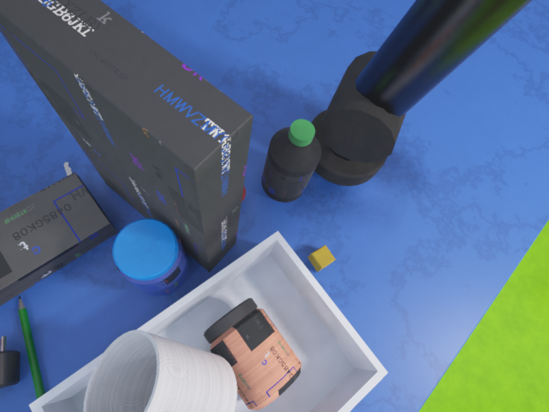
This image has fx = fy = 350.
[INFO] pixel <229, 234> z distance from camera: 16 inches
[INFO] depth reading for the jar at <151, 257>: 14 inches
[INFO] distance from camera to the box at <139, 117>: 8 inches
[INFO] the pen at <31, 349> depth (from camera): 16 inches
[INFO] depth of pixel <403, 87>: 15 inches
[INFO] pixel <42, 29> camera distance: 9 inches
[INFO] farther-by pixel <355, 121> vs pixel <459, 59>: 4 inches
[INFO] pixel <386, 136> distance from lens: 17 inches
